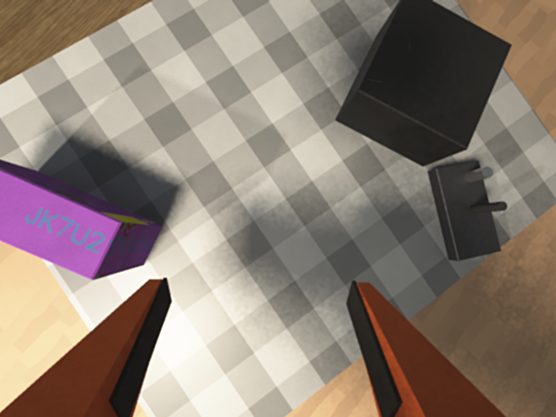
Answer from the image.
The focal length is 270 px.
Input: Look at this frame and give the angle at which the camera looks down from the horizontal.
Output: 81 degrees
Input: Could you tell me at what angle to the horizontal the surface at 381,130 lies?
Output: 90 degrees
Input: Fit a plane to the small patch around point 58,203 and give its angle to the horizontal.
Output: 0 degrees
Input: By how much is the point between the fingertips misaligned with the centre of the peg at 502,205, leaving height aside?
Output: 15 cm
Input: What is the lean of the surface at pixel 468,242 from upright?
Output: 90 degrees
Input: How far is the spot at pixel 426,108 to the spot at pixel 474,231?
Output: 9 cm
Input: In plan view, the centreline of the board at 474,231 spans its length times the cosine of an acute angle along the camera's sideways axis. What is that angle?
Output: 78 degrees
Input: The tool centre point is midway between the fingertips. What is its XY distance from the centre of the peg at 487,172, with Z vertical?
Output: 16 cm
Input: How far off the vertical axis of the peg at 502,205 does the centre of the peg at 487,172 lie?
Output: 2 cm
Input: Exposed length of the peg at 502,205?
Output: 2 cm
